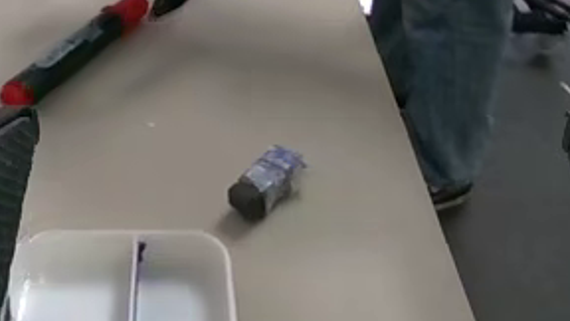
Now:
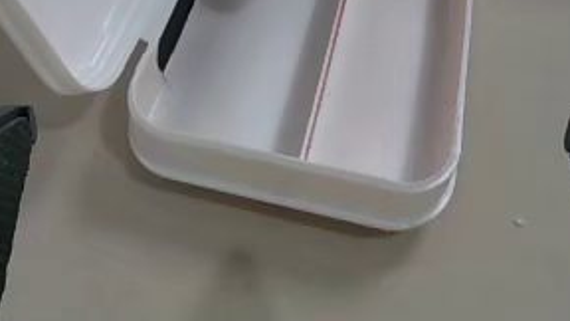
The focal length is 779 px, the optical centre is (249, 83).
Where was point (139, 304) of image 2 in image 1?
out of view
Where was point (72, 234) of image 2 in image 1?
out of view
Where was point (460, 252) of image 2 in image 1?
out of view
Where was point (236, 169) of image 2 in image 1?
out of view
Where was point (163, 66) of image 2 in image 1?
out of view
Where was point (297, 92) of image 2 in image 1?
out of view
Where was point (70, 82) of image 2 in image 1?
out of view
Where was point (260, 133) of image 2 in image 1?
out of view
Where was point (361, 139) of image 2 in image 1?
out of view
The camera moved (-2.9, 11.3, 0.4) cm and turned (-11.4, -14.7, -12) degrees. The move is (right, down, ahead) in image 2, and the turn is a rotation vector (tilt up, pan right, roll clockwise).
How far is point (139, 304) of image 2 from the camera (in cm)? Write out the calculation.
Same point in image 1: out of view, so can't triangulate
Depth by eye ≈ 18.4 cm
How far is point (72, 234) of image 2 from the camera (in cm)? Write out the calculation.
Same point in image 1: out of view, so can't triangulate
Depth by eye ≈ 19.6 cm
